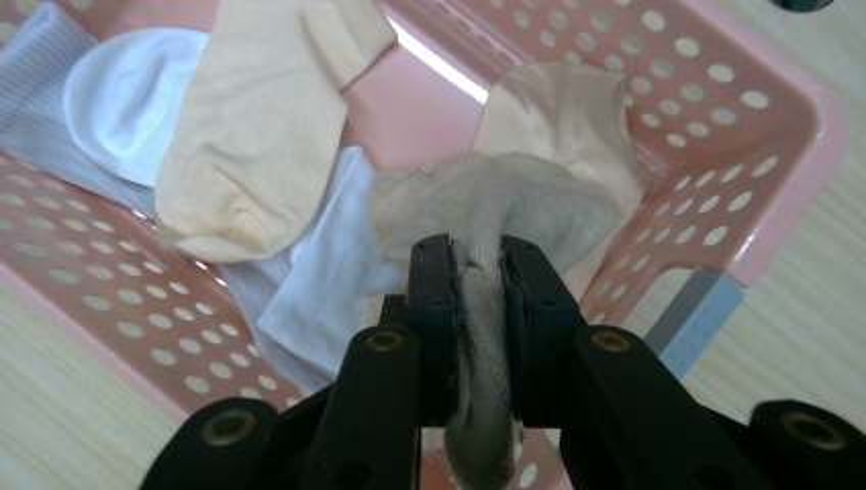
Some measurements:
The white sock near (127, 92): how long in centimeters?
7.0 centimeters
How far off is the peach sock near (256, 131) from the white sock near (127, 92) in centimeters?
6.9 centimeters
